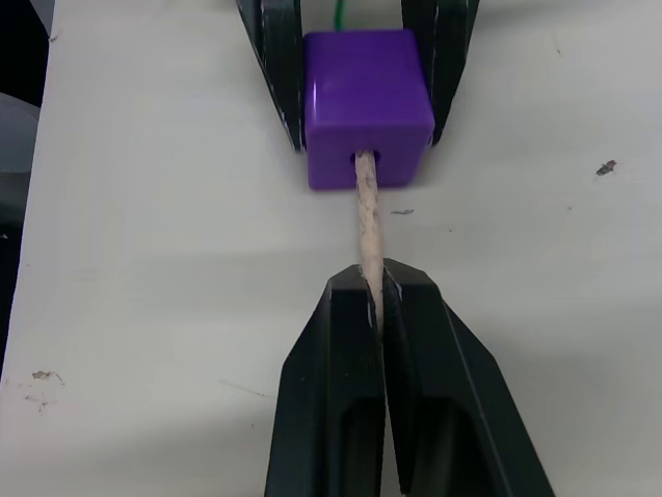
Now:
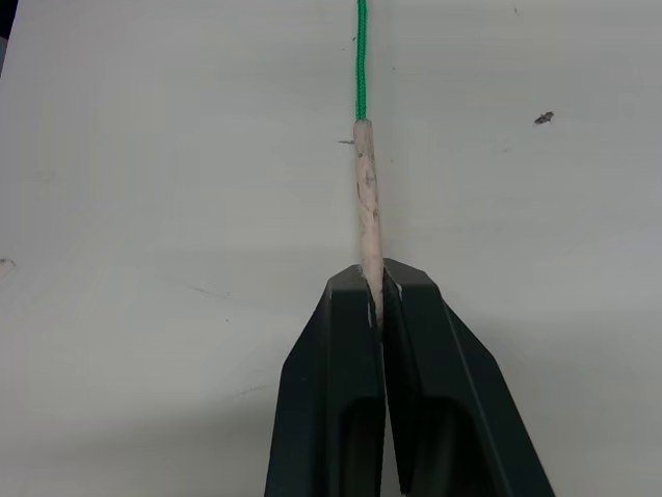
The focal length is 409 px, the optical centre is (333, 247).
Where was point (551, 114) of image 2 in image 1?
[613, 163]
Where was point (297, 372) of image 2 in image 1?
on the gripper
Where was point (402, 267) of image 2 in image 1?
on the gripper
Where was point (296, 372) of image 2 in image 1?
on the gripper
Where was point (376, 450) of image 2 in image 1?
on the gripper
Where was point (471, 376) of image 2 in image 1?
on the gripper
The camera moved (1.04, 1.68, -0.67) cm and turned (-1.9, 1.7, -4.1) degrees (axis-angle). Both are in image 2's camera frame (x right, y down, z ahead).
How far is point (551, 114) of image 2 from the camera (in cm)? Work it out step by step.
In image 1: (613, 163)
Lens distortion: small
Without the rotation = (613, 163) rotated by (1.9, -1.7, 4.1) degrees = (603, 170)
Shift in y = 170 - 114 = 56 px
Pixels from centre = 170 - 247 = -77 px
Depth = (focal length * move down - pixels from centre * move ahead) / shift = (409 * 1.68 - (-77) * (-0.67)) / 56 = (687.12 - 51.59) / 56 = 635.53 / 56 = 11.3 cm
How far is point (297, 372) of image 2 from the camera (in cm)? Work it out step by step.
In image 1: it moves with the camera, so can't triangulate
Depth by eye: about 6.6 cm
